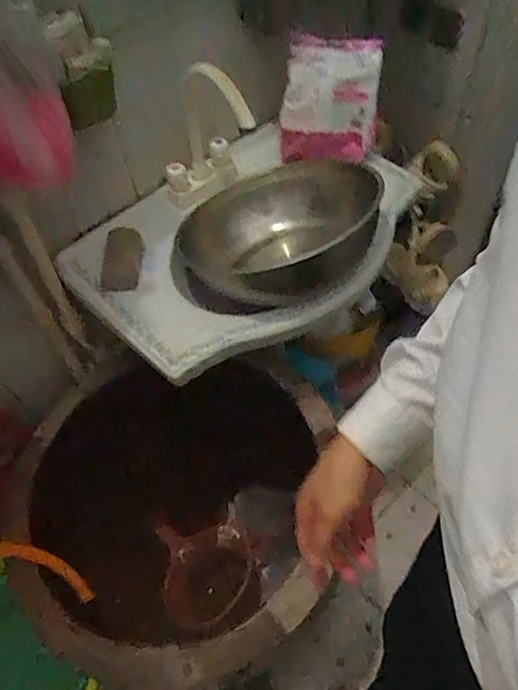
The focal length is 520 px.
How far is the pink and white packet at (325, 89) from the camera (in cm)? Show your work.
Edge pixels: (331, 40), (331, 158)
Physical span ≈ 21.6 cm
Span in pixels = 158 - 40 = 118 px
Distance = focal length × physical span / span in pixels = 520 × 21.6 / 118 = 95.2 cm
